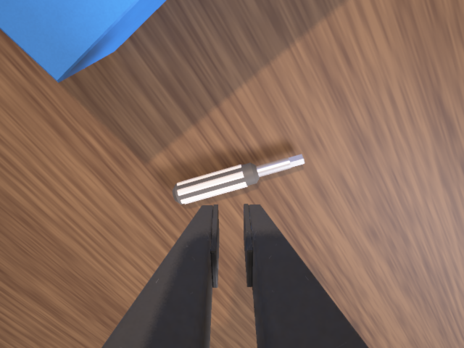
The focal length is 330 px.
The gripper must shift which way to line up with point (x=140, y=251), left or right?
left
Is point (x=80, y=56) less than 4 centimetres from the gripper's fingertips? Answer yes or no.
No.
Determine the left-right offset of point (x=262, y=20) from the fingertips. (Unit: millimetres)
20 to the right
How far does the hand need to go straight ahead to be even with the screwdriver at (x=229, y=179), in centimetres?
9.9
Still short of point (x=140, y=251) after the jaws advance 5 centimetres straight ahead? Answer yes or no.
Yes.
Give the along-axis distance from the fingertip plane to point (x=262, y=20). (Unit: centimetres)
11.4
